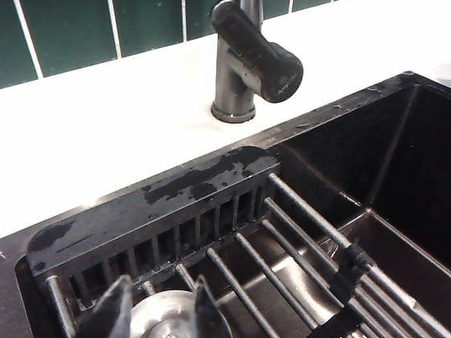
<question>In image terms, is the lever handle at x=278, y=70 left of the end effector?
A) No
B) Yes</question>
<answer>A</answer>
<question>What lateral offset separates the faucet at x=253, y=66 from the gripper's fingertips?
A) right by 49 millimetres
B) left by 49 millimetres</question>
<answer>A</answer>
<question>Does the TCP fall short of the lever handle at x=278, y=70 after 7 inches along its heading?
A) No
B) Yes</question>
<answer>B</answer>
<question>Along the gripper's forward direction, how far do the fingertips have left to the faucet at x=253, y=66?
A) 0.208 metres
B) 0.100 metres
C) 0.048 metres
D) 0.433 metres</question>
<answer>A</answer>
